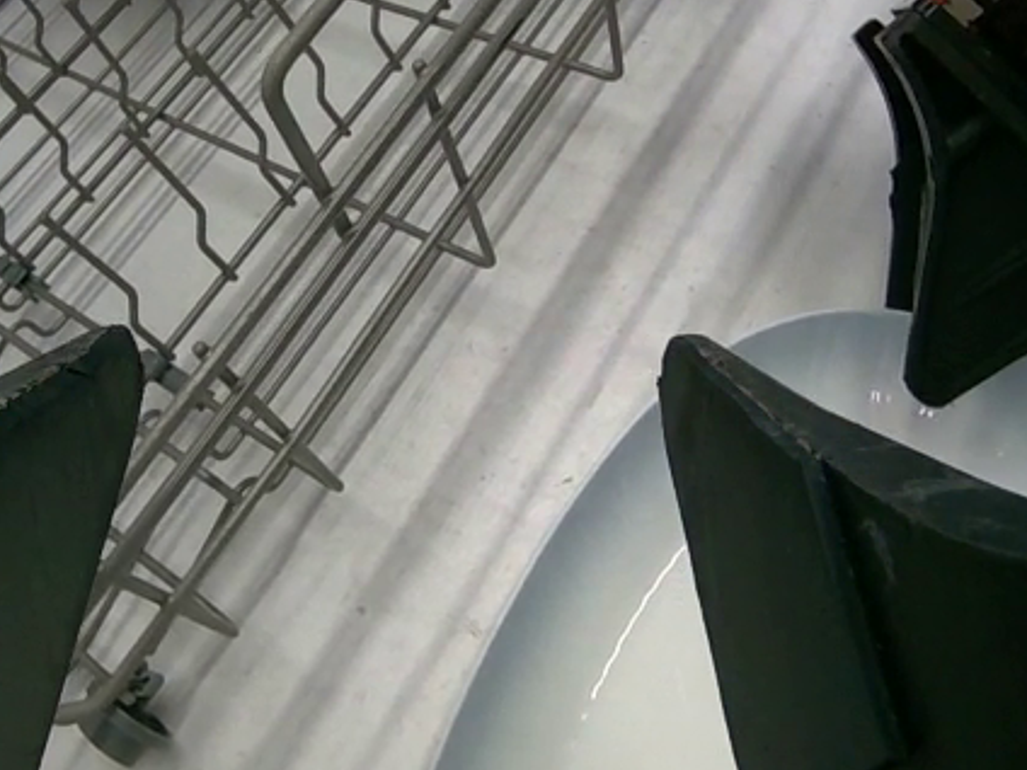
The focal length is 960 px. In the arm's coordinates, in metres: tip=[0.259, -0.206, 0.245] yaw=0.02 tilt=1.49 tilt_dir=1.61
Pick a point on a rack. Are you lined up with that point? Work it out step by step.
Rack: pixel (224, 141)
Where the gripper would land if lowered straight down: (578, 646)
Error right in the image ≈ -0.158 m
Error up in the image ≈ 0.244 m
Image right, in the arm's axes = (cos(yaw), sin(yaw)) = (cos(0.02), sin(0.02)) = (1.000, 0.020)
Image up, in the arm's axes = (-sin(yaw), cos(yaw)) = (-0.020, 1.000)
Move = error right × image right + error up × image up = -0.158 × (1.000, 0.020) + 0.244 × (-0.020, 1.000) = (-0.163, 0.241) m
New position = tip + move = (0.259, -0.206) + (-0.163, 0.241) = (0.096, 0.035) m
Distance to move = √((-0.163)² + 0.241²) = 0.291 m
Lined up (within 0.02 m)? 0.291 ≥ 0.02, so no
